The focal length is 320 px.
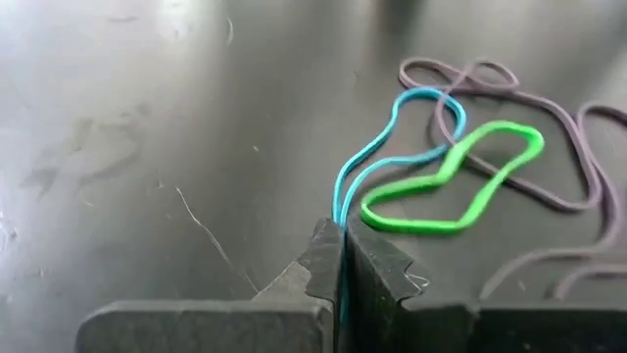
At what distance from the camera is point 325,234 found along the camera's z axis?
8.1 cm

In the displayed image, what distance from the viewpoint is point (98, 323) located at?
3.1 centimetres

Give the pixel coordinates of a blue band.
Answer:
(393, 147)
